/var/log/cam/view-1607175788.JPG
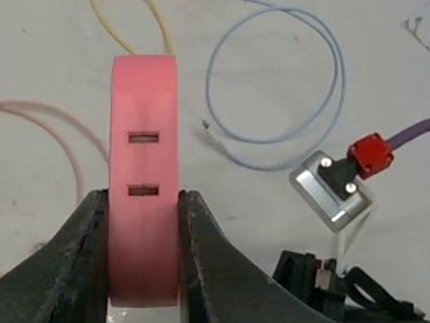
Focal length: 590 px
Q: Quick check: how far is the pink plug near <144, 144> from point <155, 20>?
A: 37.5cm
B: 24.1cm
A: A
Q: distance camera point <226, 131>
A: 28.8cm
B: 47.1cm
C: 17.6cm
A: B
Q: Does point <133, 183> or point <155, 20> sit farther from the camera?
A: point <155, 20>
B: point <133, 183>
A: A
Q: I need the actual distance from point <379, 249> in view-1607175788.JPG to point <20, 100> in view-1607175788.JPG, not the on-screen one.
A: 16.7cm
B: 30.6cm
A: B
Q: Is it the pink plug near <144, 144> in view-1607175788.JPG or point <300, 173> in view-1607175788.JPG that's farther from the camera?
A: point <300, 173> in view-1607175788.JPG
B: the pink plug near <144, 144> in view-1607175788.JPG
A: A
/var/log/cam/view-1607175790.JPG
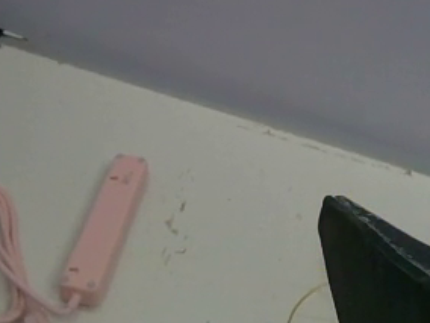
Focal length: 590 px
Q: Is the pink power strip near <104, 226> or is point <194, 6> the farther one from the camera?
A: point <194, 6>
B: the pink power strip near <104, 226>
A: A
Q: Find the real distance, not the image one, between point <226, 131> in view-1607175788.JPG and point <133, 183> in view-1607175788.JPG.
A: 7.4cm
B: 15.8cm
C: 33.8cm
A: C
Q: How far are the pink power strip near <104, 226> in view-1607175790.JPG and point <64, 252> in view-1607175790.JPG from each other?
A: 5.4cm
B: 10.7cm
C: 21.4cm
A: A
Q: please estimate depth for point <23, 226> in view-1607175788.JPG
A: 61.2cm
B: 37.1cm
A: B
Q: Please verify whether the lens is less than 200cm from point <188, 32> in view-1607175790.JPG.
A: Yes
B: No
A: A
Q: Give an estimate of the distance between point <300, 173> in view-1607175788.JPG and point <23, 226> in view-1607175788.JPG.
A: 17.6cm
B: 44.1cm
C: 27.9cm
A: A
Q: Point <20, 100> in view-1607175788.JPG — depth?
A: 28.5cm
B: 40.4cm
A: B
